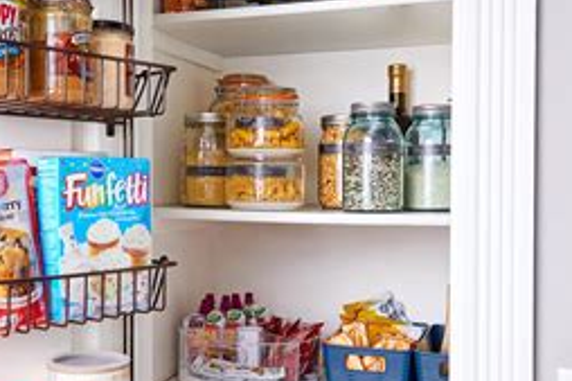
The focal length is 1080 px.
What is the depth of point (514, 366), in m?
1.06
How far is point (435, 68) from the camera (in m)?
1.65
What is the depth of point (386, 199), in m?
1.45
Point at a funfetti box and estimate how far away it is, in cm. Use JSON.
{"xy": [95, 233], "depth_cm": 123.7}
